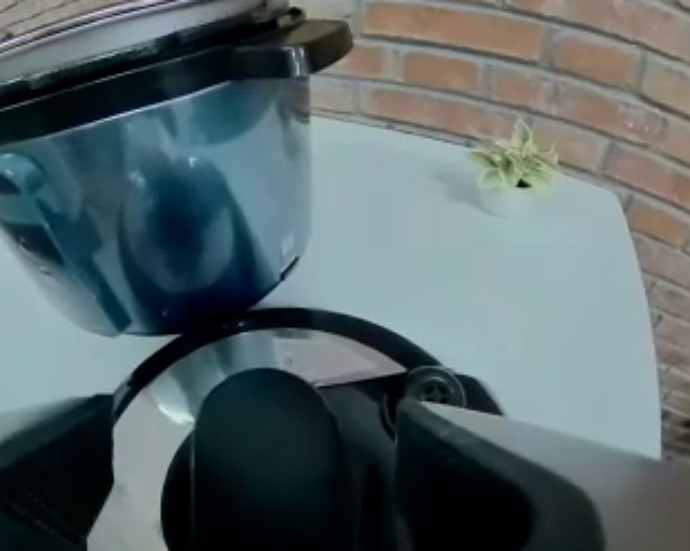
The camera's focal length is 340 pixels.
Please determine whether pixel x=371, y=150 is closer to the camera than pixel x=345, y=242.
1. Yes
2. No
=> 2.
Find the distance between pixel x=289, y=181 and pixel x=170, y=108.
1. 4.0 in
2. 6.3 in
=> 1.
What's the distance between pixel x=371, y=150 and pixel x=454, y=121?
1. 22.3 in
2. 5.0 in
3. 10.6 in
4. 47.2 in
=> 2.
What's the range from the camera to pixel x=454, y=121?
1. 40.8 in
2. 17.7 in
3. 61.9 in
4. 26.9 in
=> 2.
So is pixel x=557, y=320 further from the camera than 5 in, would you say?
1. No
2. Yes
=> 2.
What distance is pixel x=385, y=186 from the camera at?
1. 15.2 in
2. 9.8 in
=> 1.
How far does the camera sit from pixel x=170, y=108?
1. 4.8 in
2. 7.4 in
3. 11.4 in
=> 1.
